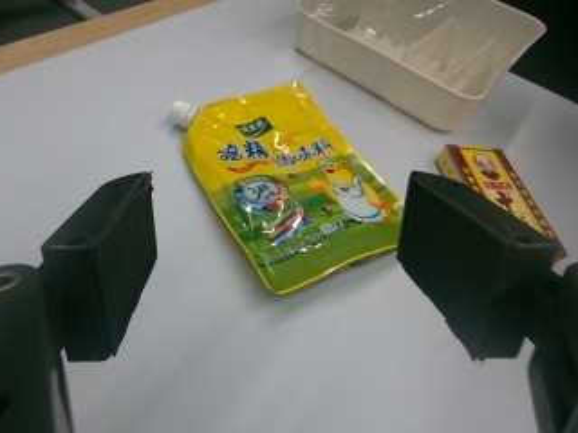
The estimated depth of point (441, 374) from the camera is 25.7 cm.
The estimated depth of point (73, 251) from the camera is 6.7 cm.
The estimated depth of point (568, 213) from the camera is 39.5 cm.
The estimated depth of point (456, 325) from the camera is 9.1 cm.
The estimated depth of point (71, 119) from the camera is 31.9 cm.
The estimated depth of point (416, 157) from the camera is 39.7 cm.
In camera coordinates, point (548, 154) has a depth of 45.5 cm.
